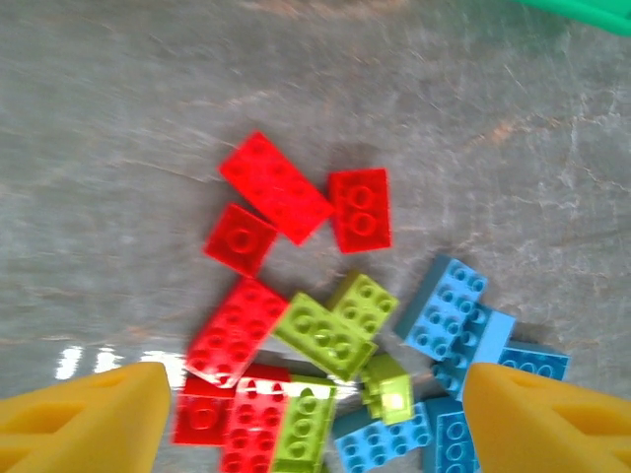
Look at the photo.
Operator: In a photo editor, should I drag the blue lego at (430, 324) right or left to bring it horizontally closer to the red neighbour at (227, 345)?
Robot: Left
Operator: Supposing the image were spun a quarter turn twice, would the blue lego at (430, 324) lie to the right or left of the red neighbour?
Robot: Left
